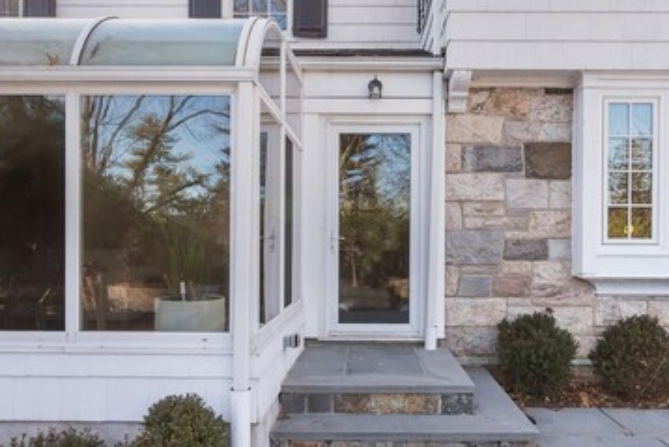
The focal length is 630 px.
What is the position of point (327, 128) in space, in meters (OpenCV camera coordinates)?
(-0.05, -0.87, 5.82)

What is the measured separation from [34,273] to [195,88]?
1.44 meters

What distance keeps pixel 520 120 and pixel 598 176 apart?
855mm

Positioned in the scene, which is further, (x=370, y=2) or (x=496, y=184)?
(x=370, y=2)

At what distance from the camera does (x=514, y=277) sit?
220 inches

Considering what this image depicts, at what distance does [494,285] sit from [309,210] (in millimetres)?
1812

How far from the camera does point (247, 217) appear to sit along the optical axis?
3587 mm

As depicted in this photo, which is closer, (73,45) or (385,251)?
(73,45)

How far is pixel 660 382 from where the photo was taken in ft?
16.7

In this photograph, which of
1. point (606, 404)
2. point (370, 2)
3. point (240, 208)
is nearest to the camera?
point (240, 208)

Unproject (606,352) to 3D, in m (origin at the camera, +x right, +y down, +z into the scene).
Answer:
(2.32, 1.10, 5.19)

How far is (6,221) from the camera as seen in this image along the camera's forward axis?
12.6 ft

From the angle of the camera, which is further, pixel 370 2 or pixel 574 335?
pixel 370 2

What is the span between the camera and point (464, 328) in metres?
5.58

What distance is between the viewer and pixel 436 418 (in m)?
4.18

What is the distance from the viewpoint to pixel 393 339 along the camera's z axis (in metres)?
5.75

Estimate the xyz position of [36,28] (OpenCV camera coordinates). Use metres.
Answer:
(-1.78, -1.16, 3.93)

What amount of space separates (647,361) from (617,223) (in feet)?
3.94

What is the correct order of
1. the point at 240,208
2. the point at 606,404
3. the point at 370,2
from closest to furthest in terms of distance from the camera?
the point at 240,208
the point at 606,404
the point at 370,2

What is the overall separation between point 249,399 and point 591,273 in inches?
130

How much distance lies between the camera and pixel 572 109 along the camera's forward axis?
5.56 meters

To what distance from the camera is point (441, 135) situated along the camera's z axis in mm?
5603

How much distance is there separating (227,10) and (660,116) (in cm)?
492
